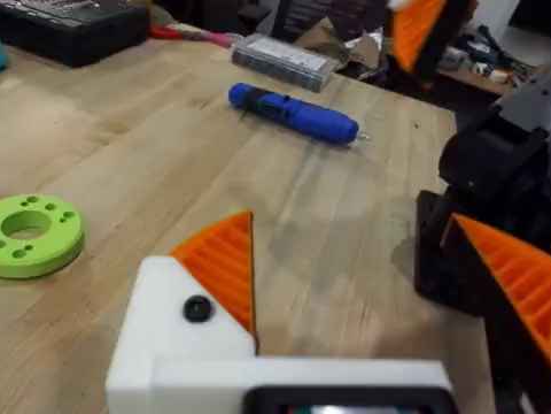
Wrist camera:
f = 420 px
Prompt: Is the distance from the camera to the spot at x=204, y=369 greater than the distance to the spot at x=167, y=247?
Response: no

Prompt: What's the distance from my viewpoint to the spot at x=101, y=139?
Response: 0.502 m

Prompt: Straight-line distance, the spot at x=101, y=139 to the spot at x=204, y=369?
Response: 0.461 m

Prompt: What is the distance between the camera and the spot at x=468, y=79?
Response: 1.585 m

